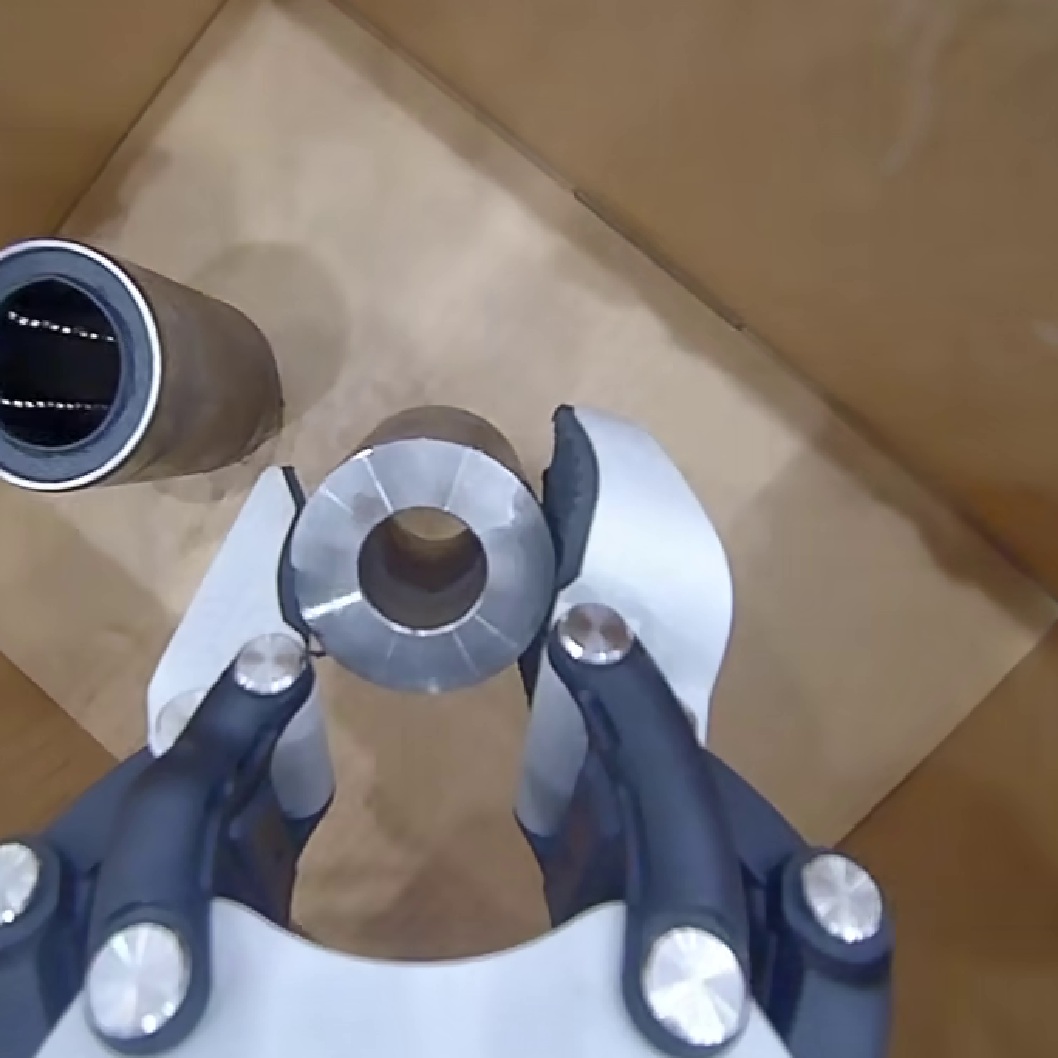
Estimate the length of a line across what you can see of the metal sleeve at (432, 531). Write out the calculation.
Real span ≈ 3.6 cm
Opposite edges: (384, 685), (460, 444)
Apparent span = √((460 − 384)² + (685 − 444)²) = 253 px
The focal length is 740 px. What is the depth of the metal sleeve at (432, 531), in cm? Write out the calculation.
Depth = focal length × real span / apparent span = 740 × 3.6 / 253 = 10.5 cm
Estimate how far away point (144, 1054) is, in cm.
5.1
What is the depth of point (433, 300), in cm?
20.4
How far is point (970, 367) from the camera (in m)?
0.123
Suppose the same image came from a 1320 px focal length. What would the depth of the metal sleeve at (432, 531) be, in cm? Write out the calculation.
Depth = focal length × real span / apparent span = 1320 × 3.6 / 253 = 18.8 cm
